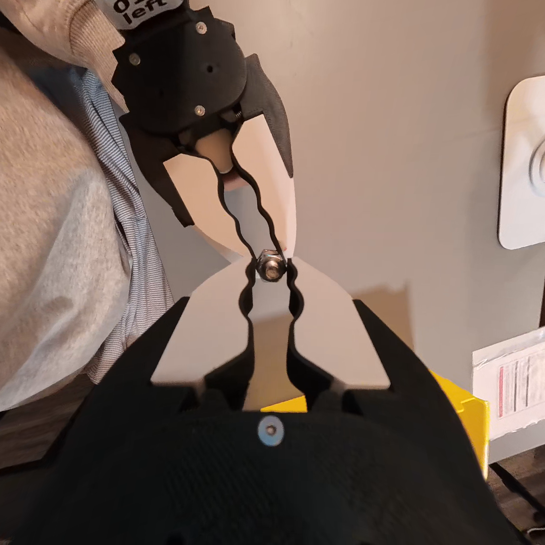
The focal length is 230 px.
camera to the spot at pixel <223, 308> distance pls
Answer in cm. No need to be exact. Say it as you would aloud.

Nine centimetres.

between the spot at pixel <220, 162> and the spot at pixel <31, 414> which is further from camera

The spot at pixel <31, 414>.

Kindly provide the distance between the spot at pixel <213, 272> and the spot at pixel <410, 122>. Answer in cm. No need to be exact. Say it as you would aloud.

Thirty-one centimetres.

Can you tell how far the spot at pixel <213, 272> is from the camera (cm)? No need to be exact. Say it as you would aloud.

Twenty-nine centimetres.

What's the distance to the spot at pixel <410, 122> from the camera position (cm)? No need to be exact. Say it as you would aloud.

Twenty-nine centimetres.

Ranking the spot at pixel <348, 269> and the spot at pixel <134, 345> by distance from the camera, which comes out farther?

The spot at pixel <348, 269>.

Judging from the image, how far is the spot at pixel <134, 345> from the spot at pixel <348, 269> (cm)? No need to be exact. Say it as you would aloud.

Twenty-nine centimetres.

